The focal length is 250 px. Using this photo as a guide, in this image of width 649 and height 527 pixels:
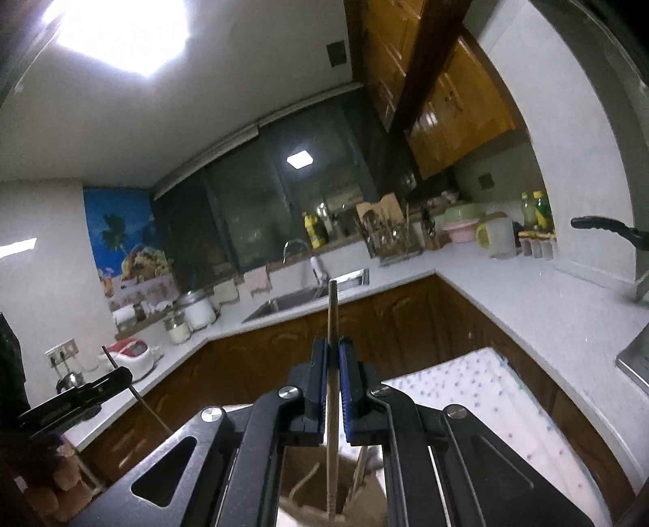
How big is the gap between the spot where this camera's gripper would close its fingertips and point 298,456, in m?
0.224

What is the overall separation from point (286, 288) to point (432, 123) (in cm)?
147.4

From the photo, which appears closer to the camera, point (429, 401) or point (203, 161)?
point (429, 401)

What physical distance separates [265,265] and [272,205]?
0.498 m

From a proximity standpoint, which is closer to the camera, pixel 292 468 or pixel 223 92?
pixel 292 468

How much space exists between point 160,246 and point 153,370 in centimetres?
143.5

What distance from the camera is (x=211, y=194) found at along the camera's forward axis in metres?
1.985

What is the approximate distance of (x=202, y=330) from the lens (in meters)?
1.655

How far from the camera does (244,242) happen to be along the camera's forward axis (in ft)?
6.669

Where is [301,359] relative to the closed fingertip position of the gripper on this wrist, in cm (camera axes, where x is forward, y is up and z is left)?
(123.1, -42.2, 15.9)

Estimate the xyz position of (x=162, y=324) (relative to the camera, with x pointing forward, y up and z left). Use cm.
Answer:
(161.7, -36.1, 131.5)

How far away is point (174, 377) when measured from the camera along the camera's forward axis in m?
1.077

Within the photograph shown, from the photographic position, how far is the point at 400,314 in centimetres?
122.6

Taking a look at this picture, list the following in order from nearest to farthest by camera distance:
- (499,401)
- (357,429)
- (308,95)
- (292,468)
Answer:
(357,429)
(292,468)
(499,401)
(308,95)

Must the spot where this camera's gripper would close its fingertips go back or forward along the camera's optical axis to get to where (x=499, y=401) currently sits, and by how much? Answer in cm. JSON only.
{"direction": "forward", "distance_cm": 20.2}

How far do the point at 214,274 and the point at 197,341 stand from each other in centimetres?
87.6

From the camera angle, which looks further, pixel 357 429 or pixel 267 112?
pixel 267 112

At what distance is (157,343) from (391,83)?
227.9cm

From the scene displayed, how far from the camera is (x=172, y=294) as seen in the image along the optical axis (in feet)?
6.648

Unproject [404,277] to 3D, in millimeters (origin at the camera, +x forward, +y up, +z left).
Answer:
(1185, 3, -365)

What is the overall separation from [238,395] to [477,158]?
207.1 cm

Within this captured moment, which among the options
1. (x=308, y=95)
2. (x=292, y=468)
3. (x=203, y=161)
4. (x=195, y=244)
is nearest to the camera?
(x=292, y=468)

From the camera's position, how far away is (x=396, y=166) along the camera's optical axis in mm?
1733

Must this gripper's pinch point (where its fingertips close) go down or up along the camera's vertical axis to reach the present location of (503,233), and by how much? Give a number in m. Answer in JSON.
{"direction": "up", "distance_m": 0.218}

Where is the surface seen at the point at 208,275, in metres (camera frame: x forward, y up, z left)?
(2.134, 0.028, 1.130)

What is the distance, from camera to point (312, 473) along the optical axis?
224mm

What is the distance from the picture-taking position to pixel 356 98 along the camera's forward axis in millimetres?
1643
